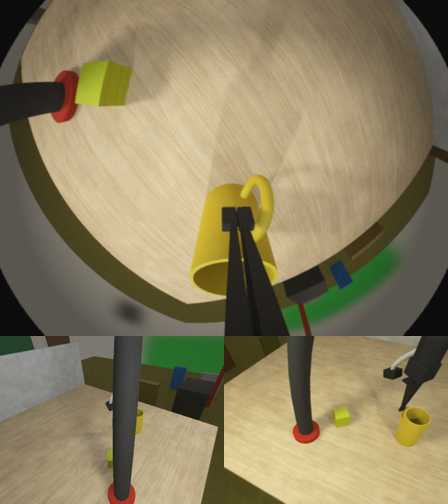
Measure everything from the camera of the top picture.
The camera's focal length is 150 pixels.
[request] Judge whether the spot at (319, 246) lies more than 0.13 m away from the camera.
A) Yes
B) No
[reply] A)
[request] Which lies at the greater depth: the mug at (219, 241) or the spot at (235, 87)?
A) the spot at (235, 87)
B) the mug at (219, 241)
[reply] A)
